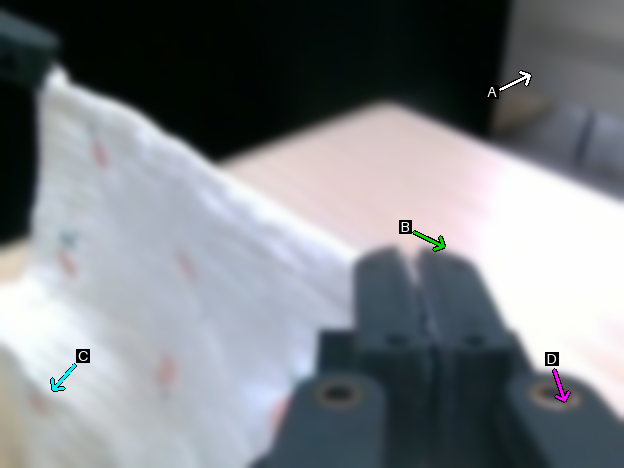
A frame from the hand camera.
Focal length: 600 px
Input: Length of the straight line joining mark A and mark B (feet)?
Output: Approximately 4.7 feet.
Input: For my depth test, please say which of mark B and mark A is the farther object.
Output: Looks like mark A.
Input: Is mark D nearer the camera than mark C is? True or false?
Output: True.
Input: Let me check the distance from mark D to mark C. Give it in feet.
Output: About 0.9 feet apart.
